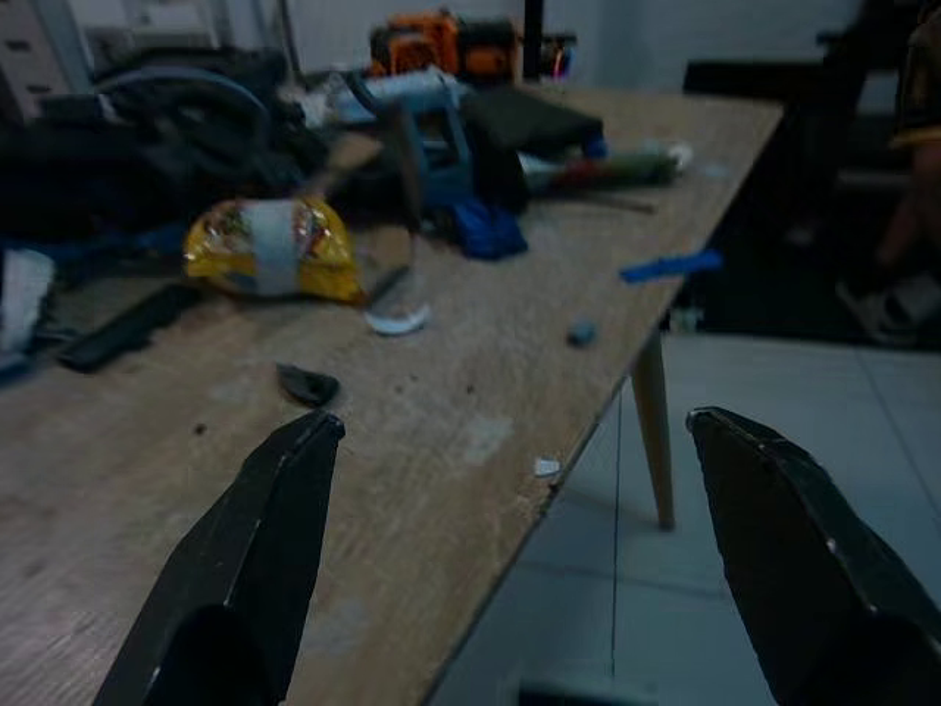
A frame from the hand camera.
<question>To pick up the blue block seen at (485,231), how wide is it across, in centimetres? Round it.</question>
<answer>5 centimetres</answer>
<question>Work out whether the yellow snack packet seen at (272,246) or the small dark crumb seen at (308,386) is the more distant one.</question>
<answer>The yellow snack packet</answer>
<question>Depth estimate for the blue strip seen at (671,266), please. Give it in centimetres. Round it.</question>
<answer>40 centimetres</answer>
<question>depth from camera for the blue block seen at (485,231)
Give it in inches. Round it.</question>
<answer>17 inches</answer>
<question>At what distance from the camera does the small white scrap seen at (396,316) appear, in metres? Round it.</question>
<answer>0.38 metres</answer>
